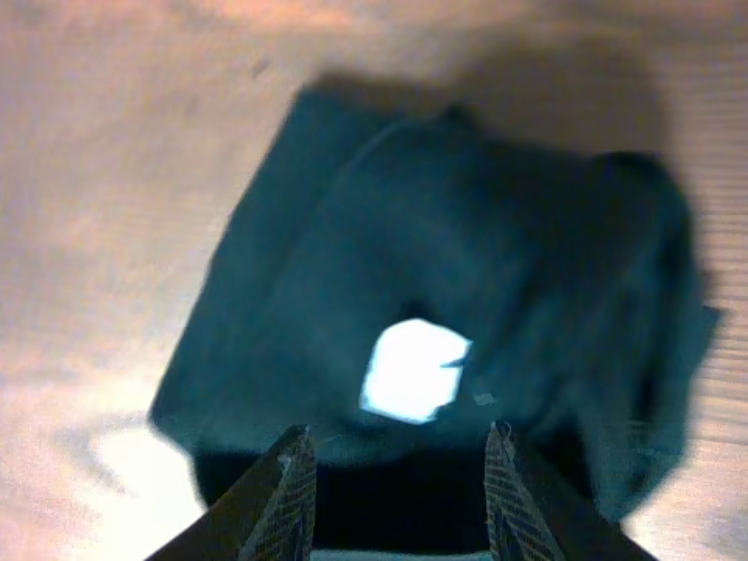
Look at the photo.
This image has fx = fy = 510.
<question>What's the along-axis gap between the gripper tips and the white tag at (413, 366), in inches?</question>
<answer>roughly 3.4 in</answer>
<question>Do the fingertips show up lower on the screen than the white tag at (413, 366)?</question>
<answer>yes</answer>
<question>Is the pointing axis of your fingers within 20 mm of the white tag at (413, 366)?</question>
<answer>no</answer>
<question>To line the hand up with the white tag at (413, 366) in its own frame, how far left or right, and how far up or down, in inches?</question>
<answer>0.2 in right / 1.5 in down</answer>
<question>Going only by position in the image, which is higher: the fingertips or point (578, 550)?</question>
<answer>the fingertips</answer>
